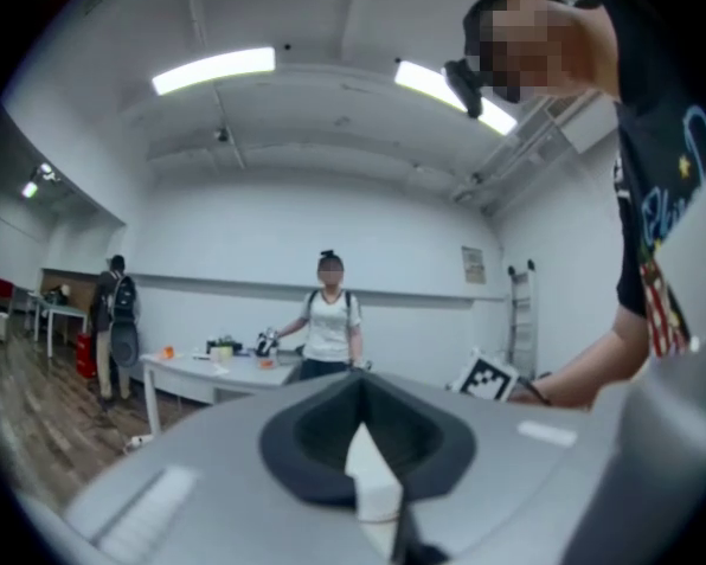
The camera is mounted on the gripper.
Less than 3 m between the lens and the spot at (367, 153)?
yes
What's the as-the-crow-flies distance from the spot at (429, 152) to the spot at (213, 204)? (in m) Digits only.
3.02
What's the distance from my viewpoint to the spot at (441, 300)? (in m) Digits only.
2.21
